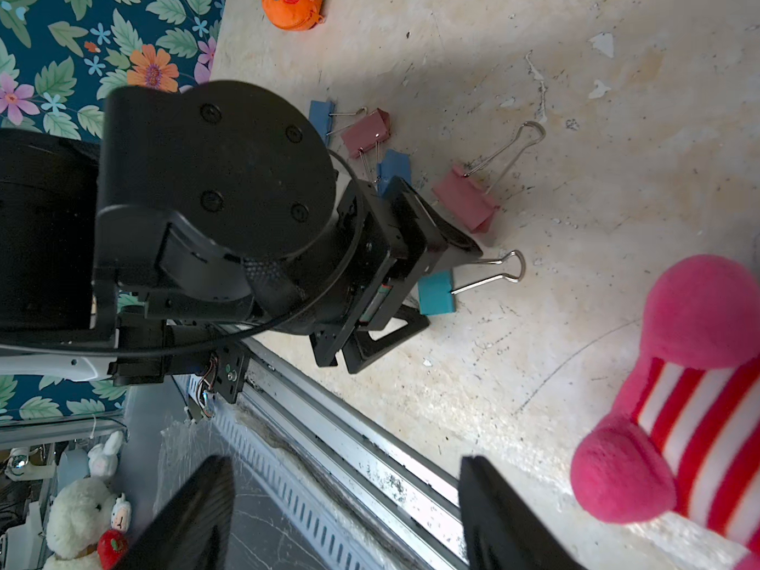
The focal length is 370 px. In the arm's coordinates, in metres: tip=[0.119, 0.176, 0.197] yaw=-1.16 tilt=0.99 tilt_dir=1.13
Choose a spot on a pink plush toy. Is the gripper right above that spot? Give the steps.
Pink plush toy: pixel (719, 442)
Spot straight below the gripper: (562, 405)
Error right in the picture ≈ 0.068 m
Error up in the picture ≈ -0.001 m
Picture right, in the arm's axes = (cos(yaw), sin(yaw)) = (cos(-1.16), sin(-1.16)) = (0.399, -0.917)
Picture up, in the arm's axes = (-sin(yaw), cos(yaw)) = (0.917, 0.399)
Move = error right * picture right + error up * picture up = 0.068 * (0.399, -0.917) + (-0.001) * (0.917, 0.399) = (0.026, -0.063) m
Target = tip + move = (0.119, 0.176) + (0.026, -0.063) = (0.145, 0.113) m
Length of the move = sqrt(0.026^2 + (-0.063)^2) = 0.068 m
Lined up (within 0.02 m)? 0.068 >= 0.02, so no
